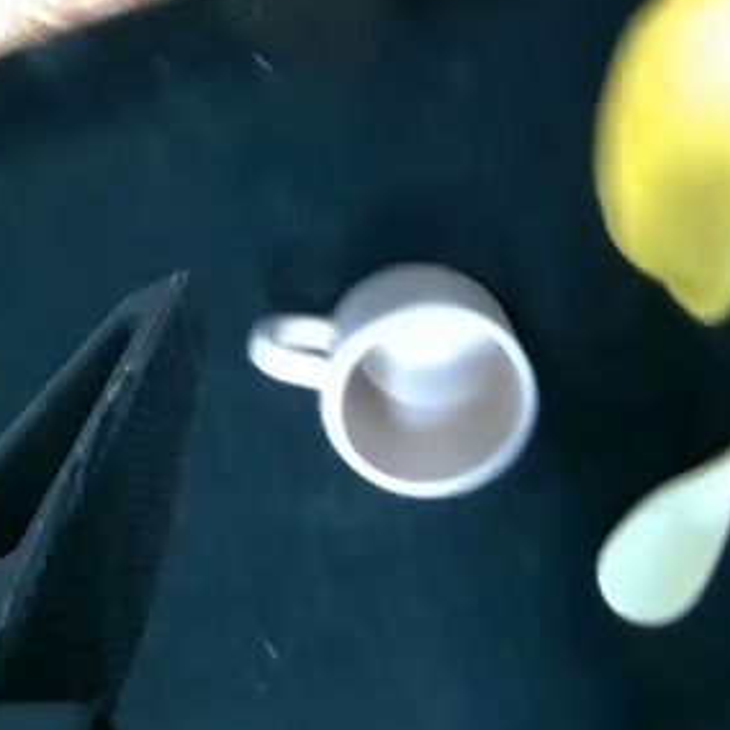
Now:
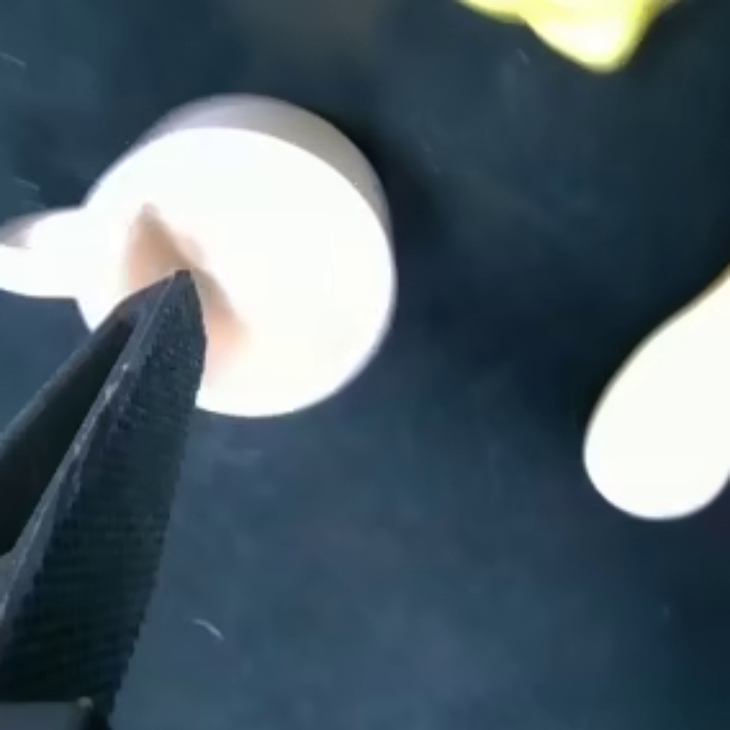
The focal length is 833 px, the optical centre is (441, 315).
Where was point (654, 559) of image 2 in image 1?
[621, 659]
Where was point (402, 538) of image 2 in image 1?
[444, 607]
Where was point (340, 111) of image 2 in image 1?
[500, 294]
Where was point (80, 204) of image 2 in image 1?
[299, 317]
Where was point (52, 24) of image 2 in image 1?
[326, 196]
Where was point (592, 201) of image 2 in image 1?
[649, 388]
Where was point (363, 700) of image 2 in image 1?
out of view
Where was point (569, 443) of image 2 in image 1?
[586, 556]
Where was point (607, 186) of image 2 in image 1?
[662, 380]
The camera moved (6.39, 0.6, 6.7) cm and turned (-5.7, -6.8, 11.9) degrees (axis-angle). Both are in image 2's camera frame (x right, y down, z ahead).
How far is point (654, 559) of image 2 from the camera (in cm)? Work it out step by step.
In image 1: (621, 659)
Lens distortion: small
Without the rotation = (621, 659) rotated by (5.7, 6.8, -11.9) degrees = (779, 523)
Shift in x = 779 - 654 = 125 px
Pixels from centre = 779 - 441 = 338 px
Depth = (focal length * move right - pixels from centre * move ahead) / shift = (833 * 6.39 - 338 * 6.7) / 125 = (5322.87 - 2264.6) / 125 = 3058.27 / 125 = 24.5 cm
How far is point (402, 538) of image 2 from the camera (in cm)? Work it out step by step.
In image 1: (444, 607)
Lens distortion: small
Without the rotation = (444, 607) rotated by (5.7, 6.8, -11.9) degrees = (592, 503)
Shift in x = 592 - 402 = 190 px
Pixels from centre = 592 - 441 = 151 px
Depth = (focal length * move right - pixels from centre * move ahead) / shift = (833 * 6.39 - 151 * 6.7) / 190 = (5322.87 - 1011.7) / 190 = 4311.17 / 190 = 22.7 cm
